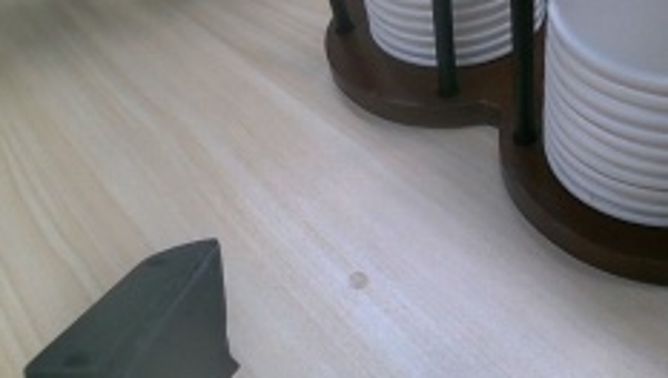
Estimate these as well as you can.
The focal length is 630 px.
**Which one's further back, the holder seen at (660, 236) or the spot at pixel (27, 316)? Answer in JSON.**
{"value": "spot at pixel (27, 316)"}

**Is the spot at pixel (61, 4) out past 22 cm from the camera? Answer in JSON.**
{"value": true}

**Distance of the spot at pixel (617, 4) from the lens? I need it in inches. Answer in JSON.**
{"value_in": 5.4}

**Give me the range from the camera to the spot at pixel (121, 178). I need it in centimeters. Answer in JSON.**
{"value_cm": 25.8}

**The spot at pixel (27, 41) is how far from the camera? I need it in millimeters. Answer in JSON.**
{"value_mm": 350}

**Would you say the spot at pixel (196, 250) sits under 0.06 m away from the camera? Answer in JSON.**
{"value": false}

